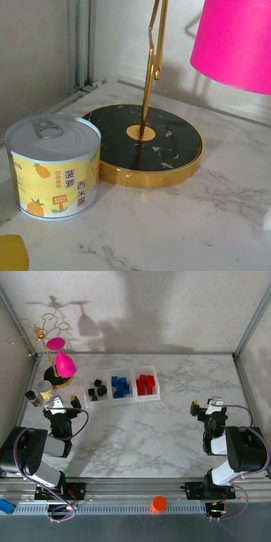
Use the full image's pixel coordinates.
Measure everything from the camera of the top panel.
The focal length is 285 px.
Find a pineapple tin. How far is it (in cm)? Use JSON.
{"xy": [53, 164], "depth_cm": 21.1}
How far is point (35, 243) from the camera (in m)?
0.222
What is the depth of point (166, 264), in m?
0.227
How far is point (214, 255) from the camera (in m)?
0.243
